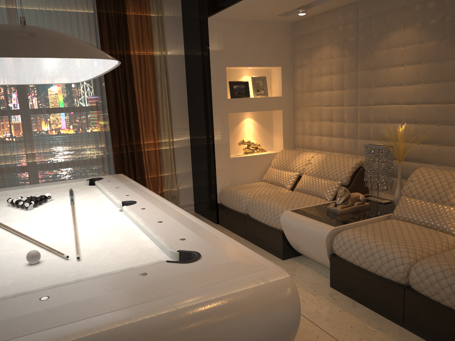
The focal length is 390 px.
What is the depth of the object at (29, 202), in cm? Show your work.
Edge pixels: (6, 201), (51, 196)
Real size ~ 31.8 cm
Apparent size = sqrt((51 - 6)**2 + (201 - 196)**2) = 45 px
Depth = focal length * real size / apparent size = 390 * 31.8 / 45 = 275.6 cm
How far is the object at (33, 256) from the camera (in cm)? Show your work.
Edge pixels: (26, 257), (40, 257)
Real size ~ 6.2 cm
Apparent size = 40 - 26 = 14 px
Depth = focal length * real size / apparent size = 390 * 6.2 / 14 = 172.7 cm
